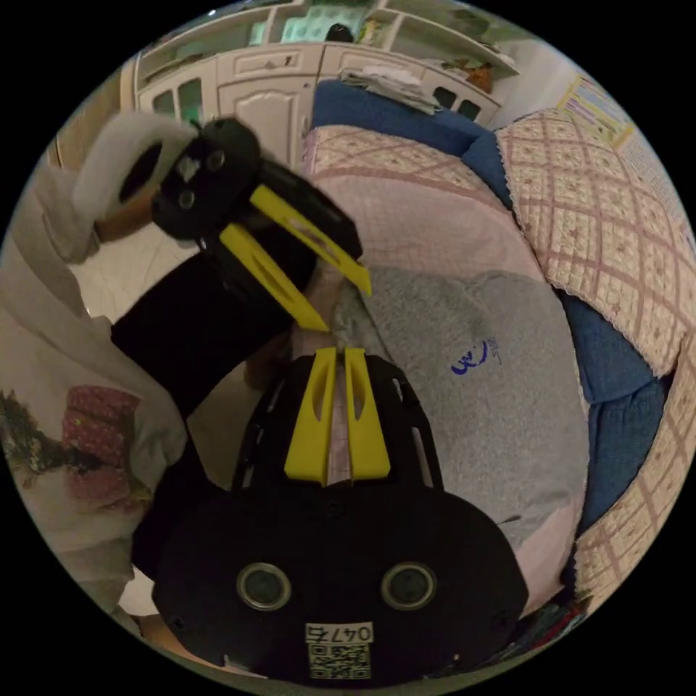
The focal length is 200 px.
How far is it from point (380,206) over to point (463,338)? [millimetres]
288 millimetres
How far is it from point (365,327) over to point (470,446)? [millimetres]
212 millimetres
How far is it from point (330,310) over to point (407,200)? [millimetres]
321 millimetres
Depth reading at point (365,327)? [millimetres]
252 millimetres
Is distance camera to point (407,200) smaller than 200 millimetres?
No
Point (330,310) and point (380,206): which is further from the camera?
Point (380,206)
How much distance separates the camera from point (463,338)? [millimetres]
267 millimetres
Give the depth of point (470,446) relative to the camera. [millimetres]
227 millimetres
